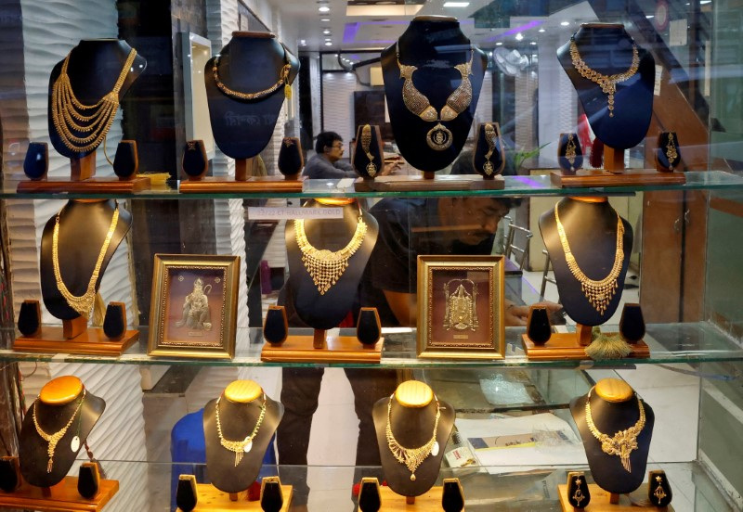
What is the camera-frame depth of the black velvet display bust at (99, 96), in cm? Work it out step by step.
Opposite edges: (123, 40), (58, 153)
Actual size across the line of sight ~ 27.1 cm
Size in pixels = sqrt((123 - 58)**2 + (153 - 40)**2) = 130 px
Focal length ~ 760 px
Depth = focal length * actual size / size in pixels = 760 * 27.1 / 130 = 158.4 cm
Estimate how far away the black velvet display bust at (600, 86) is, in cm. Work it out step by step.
Opposite edges: (581, 24), (638, 144)
Actual size across the line of sight ~ 26.4 cm
Size in pixels = sqrt((638 - 581)**2 + (144 - 24)**2) = 133 px
Depth = focal length * actual size / size in pixels = 760 * 26.4 / 133 = 150.9 cm
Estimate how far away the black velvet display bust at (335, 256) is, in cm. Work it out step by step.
Opposite edges: (328, 200), (328, 330)
Actual size across the line of sight ~ 26.9 cm
Size in pixels = 330 - 200 = 130 px
Depth = focal length * actual size / size in pixels = 760 * 26.9 / 130 = 157.3 cm
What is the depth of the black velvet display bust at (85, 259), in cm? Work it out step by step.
Opposite edges: (108, 200), (55, 318)
Actual size across the line of sight ~ 27.7 cm
Size in pixels = sqrt((108 - 55)**2 + (318 - 200)**2) = 129 px
Depth = focal length * actual size / size in pixels = 760 * 27.7 / 129 = 163.2 cm
